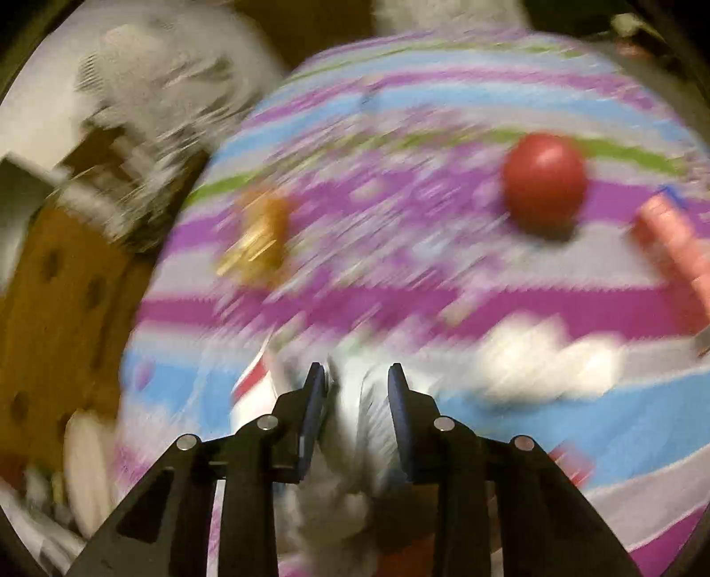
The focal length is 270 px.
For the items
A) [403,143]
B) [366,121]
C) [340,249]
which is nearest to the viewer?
[340,249]

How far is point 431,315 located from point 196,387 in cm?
20.3

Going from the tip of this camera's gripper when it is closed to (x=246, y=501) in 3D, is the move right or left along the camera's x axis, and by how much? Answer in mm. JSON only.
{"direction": "left", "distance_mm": 26}

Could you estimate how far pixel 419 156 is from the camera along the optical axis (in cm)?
23.2

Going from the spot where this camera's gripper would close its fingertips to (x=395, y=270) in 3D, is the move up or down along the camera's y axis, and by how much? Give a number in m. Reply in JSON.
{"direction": "up", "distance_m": 0.060}

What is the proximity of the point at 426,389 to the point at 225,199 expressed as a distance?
13.33 inches

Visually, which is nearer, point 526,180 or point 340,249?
point 526,180

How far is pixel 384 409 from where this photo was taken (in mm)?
150

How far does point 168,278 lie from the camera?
296 mm

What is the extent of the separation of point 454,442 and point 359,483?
0.315 ft

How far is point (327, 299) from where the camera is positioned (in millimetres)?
196

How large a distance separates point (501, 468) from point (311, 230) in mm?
221

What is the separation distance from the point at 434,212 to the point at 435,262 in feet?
0.154

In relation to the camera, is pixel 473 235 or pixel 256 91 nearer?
pixel 473 235

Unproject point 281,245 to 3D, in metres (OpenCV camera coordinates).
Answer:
(-0.061, -0.049, 0.221)

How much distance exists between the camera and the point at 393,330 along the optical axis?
0.169m

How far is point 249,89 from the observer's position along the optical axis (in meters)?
0.968

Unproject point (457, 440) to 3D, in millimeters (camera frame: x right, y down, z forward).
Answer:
(30, 40, 68)

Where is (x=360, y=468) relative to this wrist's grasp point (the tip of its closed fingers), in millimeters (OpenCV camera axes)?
(2, 58, 8)

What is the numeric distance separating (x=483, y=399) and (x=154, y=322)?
1.133 ft

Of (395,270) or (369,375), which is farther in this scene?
(395,270)

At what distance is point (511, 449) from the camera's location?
0.063 metres

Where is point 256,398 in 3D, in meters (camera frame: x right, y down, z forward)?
(-0.058, 0.057, 0.149)

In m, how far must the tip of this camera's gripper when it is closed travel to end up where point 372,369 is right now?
0.034

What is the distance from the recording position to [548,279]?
0.494ft

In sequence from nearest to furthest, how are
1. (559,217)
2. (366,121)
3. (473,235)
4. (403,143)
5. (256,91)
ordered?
(559,217), (473,235), (403,143), (366,121), (256,91)

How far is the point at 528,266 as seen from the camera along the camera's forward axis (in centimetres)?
15.9
